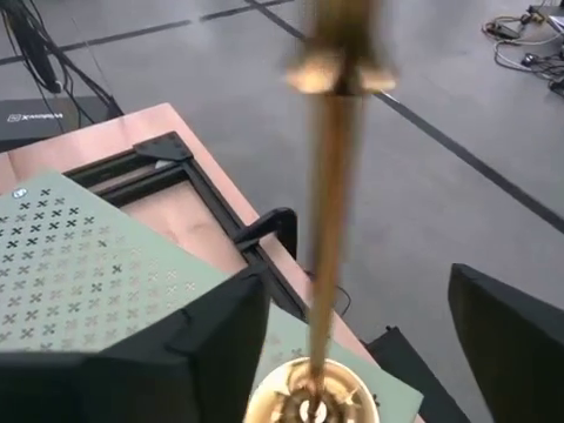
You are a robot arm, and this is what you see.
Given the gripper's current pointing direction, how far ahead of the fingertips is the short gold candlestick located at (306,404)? 5.0 cm
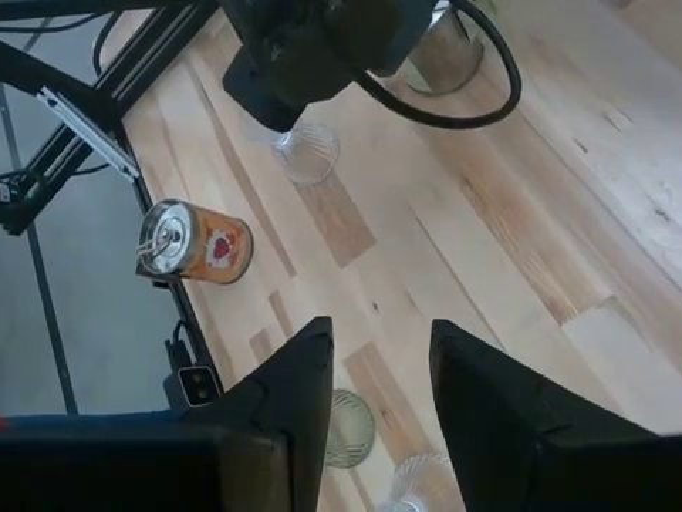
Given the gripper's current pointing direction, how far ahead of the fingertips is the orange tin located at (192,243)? 32.3 cm
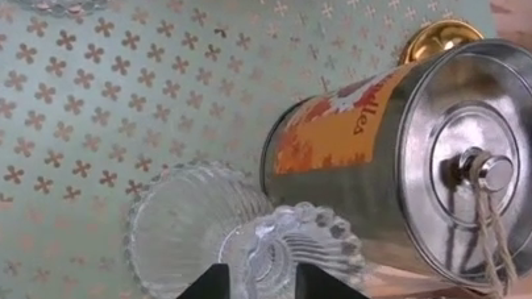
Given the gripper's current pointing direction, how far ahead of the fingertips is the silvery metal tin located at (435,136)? 2.5 cm
